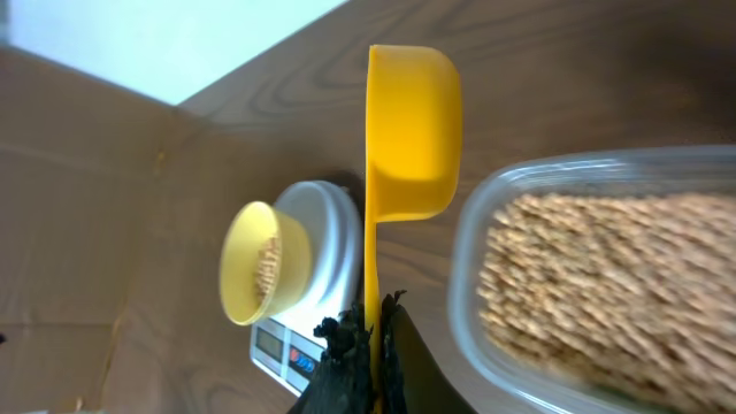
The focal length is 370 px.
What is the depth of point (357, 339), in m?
0.081
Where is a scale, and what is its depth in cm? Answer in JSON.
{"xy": [288, 350], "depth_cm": 39.5}
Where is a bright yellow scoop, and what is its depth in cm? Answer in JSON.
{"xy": [412, 101], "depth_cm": 11.5}
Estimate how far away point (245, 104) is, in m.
0.677
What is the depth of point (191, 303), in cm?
65.4
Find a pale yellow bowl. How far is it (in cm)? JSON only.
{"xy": [261, 223], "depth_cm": 40.4}
